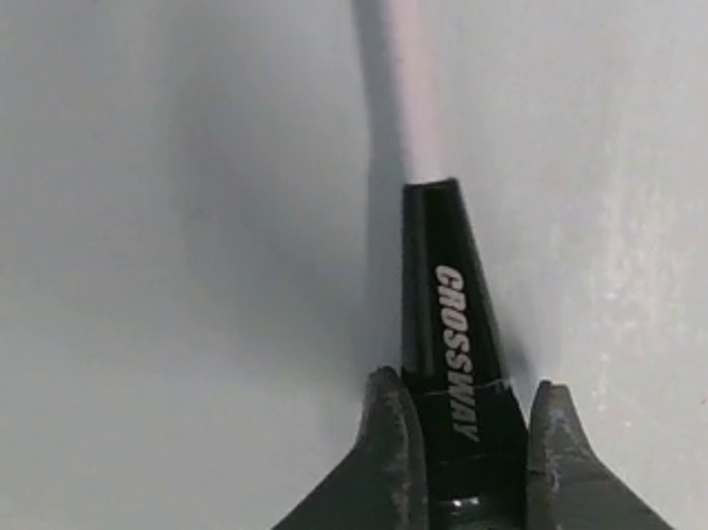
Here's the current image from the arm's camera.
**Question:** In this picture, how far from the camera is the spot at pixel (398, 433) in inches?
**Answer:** Around 4.7 inches.

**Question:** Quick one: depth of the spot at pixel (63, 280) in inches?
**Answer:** Around 5.7 inches.

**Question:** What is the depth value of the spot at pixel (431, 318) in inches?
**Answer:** Around 5.3 inches.

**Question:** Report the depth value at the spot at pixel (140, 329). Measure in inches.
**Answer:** Around 5.8 inches.

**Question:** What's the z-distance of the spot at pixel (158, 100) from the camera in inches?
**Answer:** Around 5.6 inches.

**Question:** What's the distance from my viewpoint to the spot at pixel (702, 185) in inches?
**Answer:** Around 5.8 inches.

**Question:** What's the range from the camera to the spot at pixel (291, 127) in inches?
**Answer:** Around 5.6 inches.

